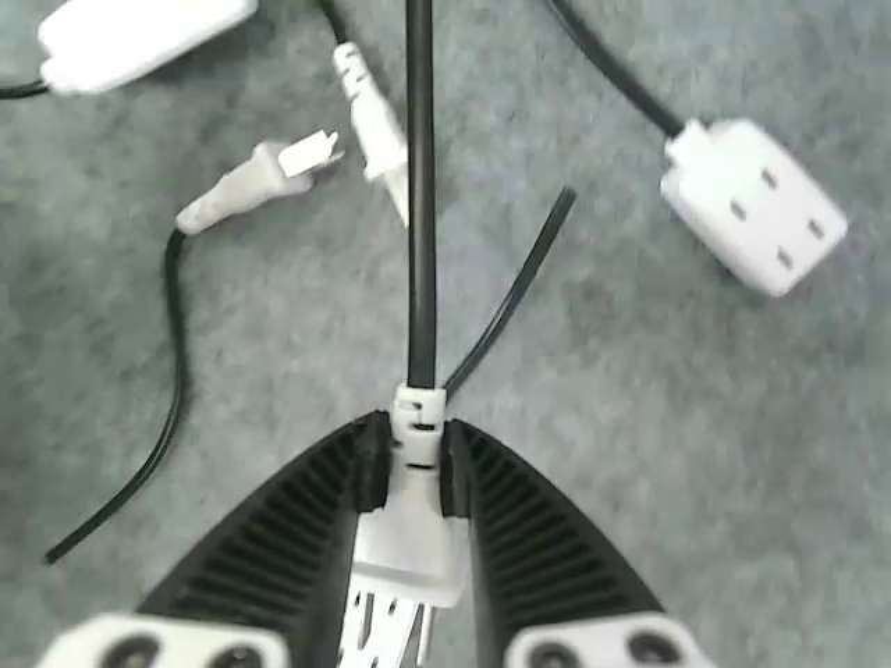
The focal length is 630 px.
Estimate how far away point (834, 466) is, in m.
0.230
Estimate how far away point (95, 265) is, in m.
0.195
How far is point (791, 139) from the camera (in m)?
0.199
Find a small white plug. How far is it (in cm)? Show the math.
Position in the image: (738, 188)
Endpoints: (681, 133), (814, 266)
Span in the image = sqrt((814 - 681)^2 + (266 - 133)^2) = 188 px
Actual span ≈ 5.6 cm
Depth = focal length * actual span / span in the image = 630 * 5.6 / 188 = 18.8 cm
